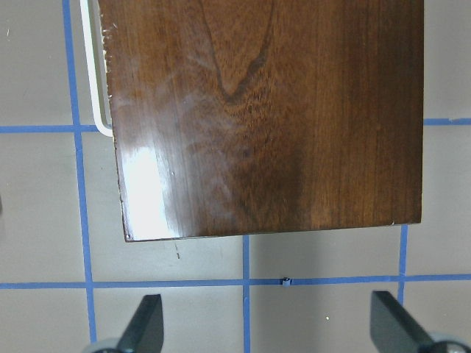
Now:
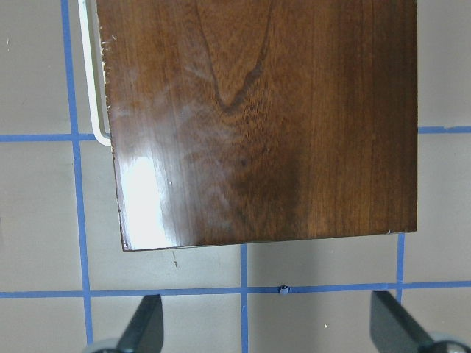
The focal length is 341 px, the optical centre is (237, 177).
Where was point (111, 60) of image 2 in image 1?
[112, 49]
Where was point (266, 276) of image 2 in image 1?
[268, 268]
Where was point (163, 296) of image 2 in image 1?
[165, 290]
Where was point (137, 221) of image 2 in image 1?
[140, 212]
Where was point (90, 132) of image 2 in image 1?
[92, 123]
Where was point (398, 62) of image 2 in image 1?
[404, 51]
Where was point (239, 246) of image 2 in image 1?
[241, 237]
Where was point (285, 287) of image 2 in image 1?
[288, 279]
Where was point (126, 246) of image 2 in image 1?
[129, 237]
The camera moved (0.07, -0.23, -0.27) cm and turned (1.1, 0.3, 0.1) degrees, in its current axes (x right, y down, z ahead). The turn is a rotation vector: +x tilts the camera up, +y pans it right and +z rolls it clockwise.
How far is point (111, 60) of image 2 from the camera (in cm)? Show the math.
In image 1: (112, 49)
Lens distortion: small
With the camera's turn undone = (112, 49) rotated by (-1.1, -0.3, -0.1) degrees = (111, 56)
Disparity in y = 56 − 60 = -4 px, too small to triangulate
Estimated depth ≈ 27.8 cm
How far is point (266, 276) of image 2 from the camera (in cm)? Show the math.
In image 1: (268, 268)
Lens distortion: small
With the camera's turn undone = (268, 268) rotated by (-1.1, -0.3, -0.1) degrees = (267, 275)
Disparity in x = 267 − 266 = 1 px, too small to triangulate
Estimated depth ≈ 52.2 cm
